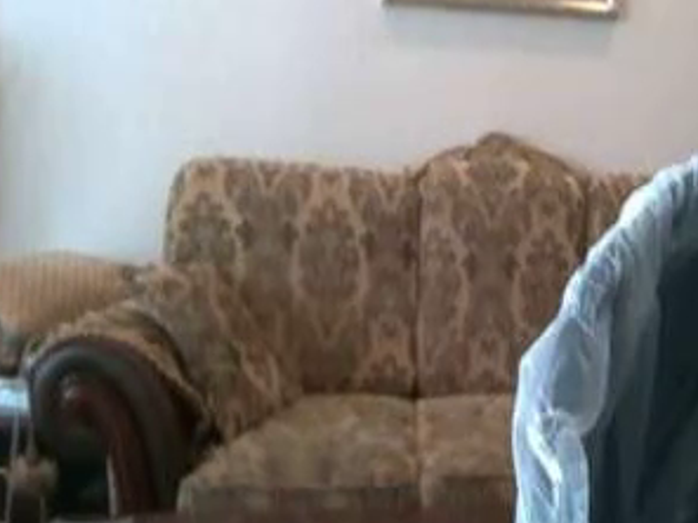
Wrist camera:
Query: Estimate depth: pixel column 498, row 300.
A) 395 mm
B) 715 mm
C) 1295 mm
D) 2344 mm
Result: D
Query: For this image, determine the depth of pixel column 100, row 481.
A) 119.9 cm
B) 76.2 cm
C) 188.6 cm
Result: C
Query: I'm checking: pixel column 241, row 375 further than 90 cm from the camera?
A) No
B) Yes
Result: B
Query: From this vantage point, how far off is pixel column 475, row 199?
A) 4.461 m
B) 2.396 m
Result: B
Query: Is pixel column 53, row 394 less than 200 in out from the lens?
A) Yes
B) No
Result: A
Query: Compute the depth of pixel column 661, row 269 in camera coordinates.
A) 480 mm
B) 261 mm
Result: B
